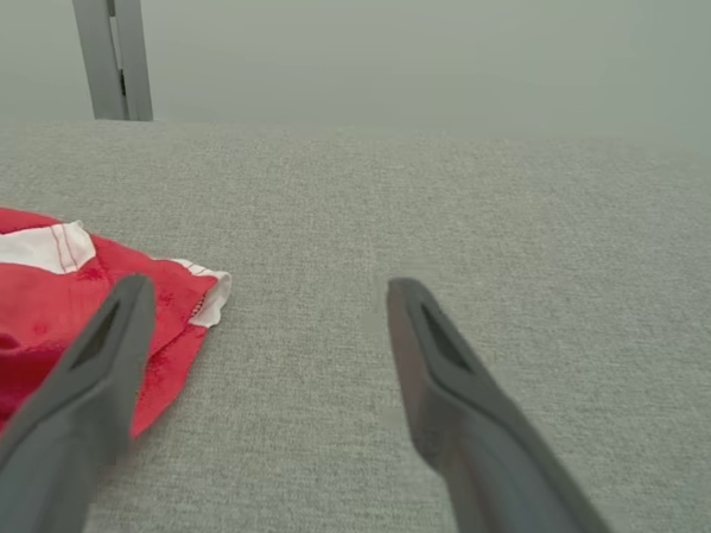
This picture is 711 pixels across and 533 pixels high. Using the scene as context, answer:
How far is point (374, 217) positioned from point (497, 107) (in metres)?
0.485

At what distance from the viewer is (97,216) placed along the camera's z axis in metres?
0.290

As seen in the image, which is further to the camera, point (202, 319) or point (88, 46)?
point (88, 46)

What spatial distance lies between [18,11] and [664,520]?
28.77 inches

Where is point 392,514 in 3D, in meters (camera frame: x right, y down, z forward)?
(0.011, 0.077, 0.191)

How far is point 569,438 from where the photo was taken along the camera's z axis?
0.223 m

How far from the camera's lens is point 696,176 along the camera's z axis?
1.388ft

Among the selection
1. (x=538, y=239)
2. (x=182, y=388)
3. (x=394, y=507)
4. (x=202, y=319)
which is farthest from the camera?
(x=538, y=239)

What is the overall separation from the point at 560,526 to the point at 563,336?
20.6 cm

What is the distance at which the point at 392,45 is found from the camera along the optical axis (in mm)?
687

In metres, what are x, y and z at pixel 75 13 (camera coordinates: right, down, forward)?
(-0.318, -0.292, 0.621)

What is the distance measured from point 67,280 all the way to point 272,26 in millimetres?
524

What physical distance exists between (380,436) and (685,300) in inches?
6.69

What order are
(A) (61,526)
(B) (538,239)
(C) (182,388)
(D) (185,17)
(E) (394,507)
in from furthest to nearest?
(D) (185,17), (B) (538,239), (C) (182,388), (E) (394,507), (A) (61,526)

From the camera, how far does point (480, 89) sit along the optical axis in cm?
73.1

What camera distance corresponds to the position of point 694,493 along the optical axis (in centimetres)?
21.4

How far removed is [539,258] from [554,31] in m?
0.488

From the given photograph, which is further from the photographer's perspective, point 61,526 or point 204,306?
point 204,306

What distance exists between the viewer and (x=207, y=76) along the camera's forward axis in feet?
2.248

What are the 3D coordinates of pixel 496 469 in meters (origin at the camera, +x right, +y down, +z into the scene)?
(0.016, 0.024, 0.075)

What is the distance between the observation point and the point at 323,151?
389 millimetres

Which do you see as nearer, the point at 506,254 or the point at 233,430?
the point at 233,430

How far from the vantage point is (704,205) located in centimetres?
38.2
